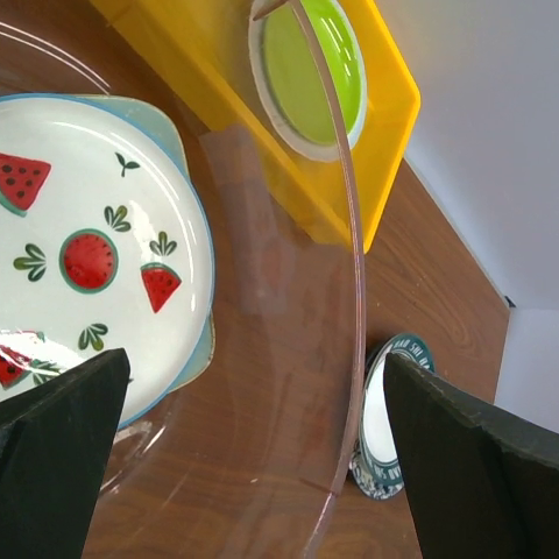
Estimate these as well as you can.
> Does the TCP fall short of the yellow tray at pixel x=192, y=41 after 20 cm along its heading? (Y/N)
Y
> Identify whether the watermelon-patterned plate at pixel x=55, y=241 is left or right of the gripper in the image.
left
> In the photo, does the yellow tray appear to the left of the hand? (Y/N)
Y
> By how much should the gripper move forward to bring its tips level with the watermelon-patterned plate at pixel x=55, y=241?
approximately 12.3 cm
